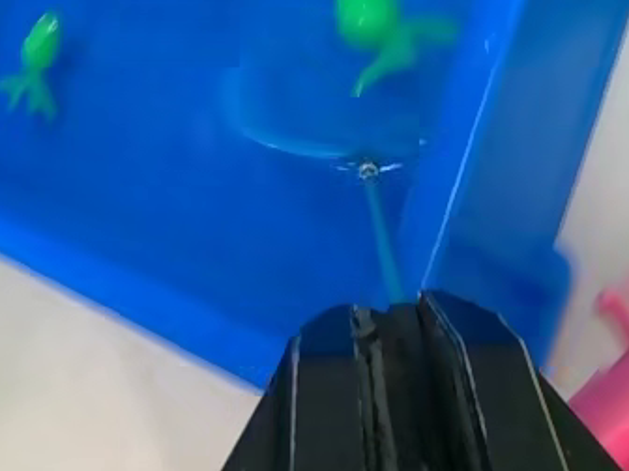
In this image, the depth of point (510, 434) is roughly 62 mm.
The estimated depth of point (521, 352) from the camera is 71 mm.
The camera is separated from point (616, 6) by 180 mm.
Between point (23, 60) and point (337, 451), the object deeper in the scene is point (23, 60).
